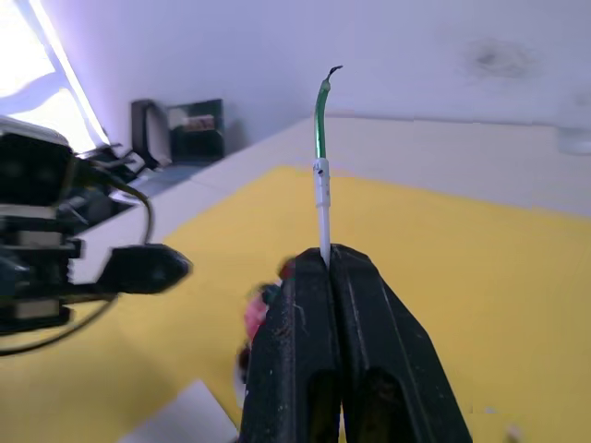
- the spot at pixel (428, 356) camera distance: 61 mm.
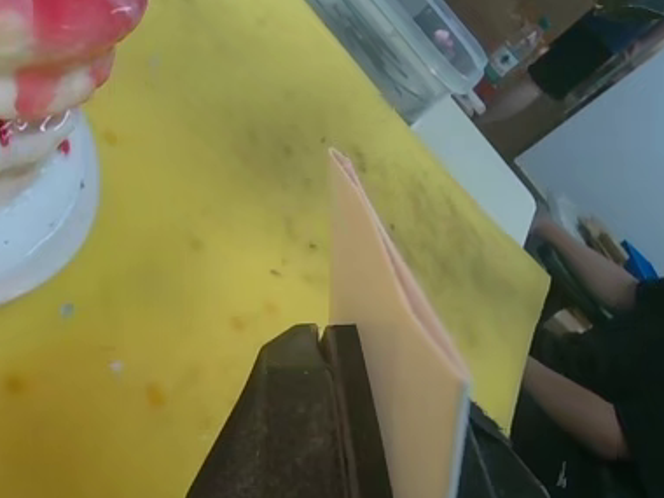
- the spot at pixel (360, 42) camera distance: 478 mm.
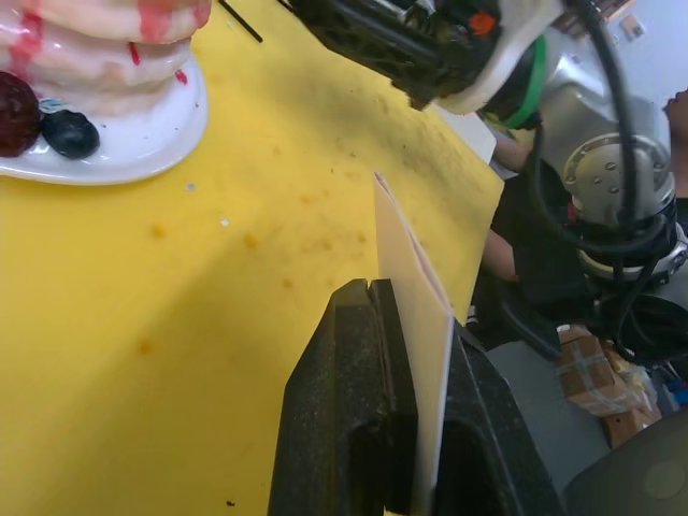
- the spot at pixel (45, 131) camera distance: 110 mm.
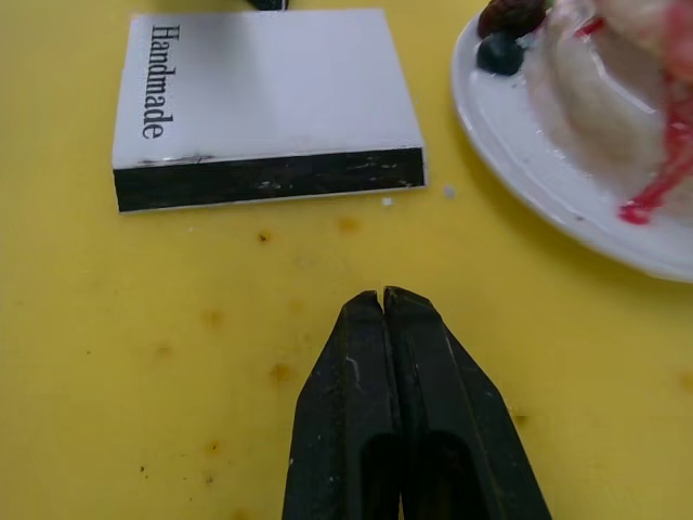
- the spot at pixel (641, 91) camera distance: 91 mm.
